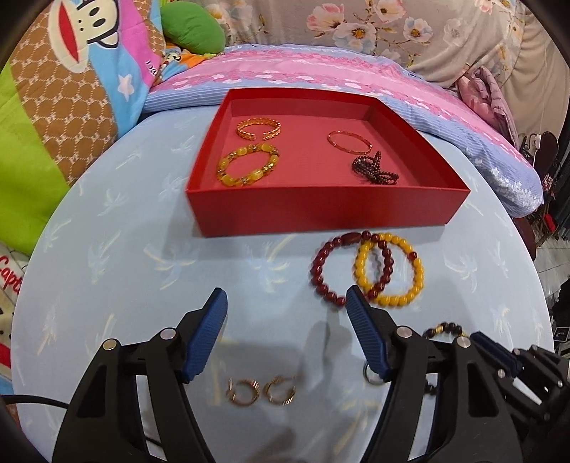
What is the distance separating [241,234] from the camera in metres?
0.168

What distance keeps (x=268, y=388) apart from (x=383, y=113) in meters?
0.363

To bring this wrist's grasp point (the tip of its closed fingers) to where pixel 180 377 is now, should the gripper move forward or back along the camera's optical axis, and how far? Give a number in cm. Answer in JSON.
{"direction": "back", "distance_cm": 7.4}

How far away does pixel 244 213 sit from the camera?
0.148 m

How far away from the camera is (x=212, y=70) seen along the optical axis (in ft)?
1.430

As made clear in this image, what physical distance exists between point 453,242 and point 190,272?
0.243 meters

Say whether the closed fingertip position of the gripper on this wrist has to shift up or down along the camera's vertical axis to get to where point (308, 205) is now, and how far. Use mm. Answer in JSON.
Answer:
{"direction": "up", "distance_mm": 52}

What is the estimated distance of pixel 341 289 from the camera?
0.146 metres

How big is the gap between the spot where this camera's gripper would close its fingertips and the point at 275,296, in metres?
0.016

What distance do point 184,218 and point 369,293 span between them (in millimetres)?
161

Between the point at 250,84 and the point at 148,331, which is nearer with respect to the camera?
the point at 148,331

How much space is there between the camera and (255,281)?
14.8cm

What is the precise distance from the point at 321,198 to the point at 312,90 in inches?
9.37

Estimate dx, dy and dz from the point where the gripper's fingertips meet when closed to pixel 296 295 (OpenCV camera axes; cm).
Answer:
(0.8, 0.8, 1.3)

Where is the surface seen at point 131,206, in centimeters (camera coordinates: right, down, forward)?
(-15.9, -2.5, 18.5)

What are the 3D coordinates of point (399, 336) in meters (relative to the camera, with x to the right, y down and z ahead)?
(0.044, 0.040, 0.068)

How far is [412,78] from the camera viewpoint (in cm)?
72.0

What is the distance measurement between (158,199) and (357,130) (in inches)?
11.27

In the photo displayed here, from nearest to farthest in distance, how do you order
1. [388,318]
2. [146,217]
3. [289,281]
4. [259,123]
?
[388,318], [289,281], [146,217], [259,123]

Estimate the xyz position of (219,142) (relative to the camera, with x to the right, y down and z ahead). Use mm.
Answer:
(-73, -99, 222)

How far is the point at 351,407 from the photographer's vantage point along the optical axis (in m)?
0.096

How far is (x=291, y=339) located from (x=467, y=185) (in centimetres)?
32.7

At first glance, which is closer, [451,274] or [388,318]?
[388,318]

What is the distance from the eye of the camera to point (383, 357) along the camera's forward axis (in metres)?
0.064

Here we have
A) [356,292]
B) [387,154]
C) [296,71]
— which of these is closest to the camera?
[356,292]

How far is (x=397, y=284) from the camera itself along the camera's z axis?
149 mm

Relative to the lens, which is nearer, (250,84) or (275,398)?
(275,398)
